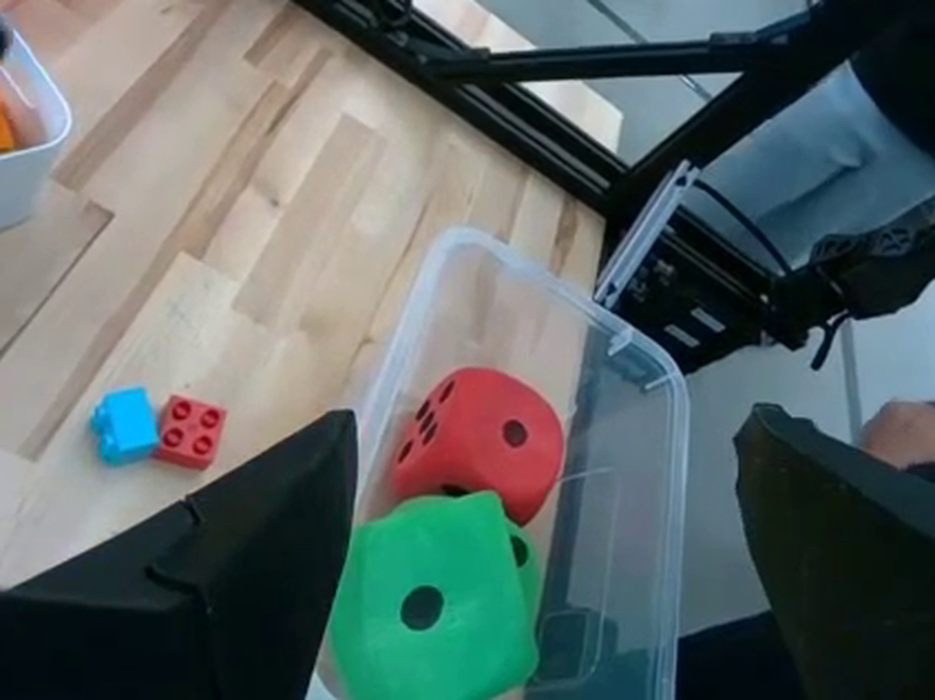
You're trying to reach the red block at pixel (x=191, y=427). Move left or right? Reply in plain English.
For the red block at pixel (x=191, y=427), it's left.
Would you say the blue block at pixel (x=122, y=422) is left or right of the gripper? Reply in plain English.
Going by the photo, left.
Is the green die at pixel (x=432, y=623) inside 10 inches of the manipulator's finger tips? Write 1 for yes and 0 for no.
1
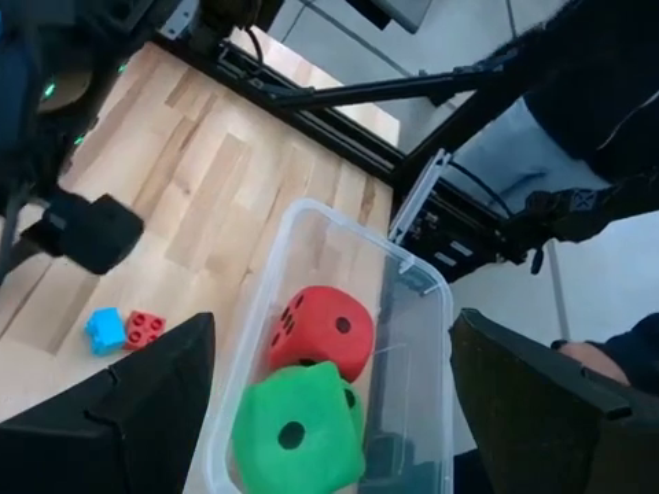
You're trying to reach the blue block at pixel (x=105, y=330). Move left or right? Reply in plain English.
For the blue block at pixel (x=105, y=330), it's left.
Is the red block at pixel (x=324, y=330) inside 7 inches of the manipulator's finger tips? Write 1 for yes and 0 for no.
0
